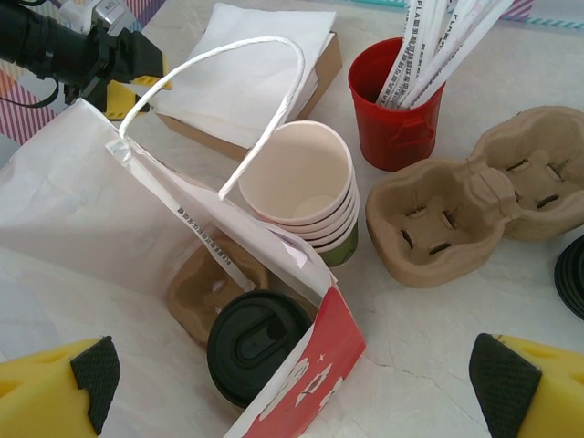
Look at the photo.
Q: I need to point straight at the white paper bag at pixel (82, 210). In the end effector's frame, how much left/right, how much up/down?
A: 15.9 centimetres left, then 4.1 centimetres down
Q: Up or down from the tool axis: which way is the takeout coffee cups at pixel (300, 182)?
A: down
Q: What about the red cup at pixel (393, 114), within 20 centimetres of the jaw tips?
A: no
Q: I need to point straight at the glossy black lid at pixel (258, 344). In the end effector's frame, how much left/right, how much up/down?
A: 2.4 centimetres left, then 13.0 centimetres down
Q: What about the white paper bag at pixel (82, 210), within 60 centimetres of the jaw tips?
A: yes
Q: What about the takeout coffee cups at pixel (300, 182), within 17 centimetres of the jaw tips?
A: no
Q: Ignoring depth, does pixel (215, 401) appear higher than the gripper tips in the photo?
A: no
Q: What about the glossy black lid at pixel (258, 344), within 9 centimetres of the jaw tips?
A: no
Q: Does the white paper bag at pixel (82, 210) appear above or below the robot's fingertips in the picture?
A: above
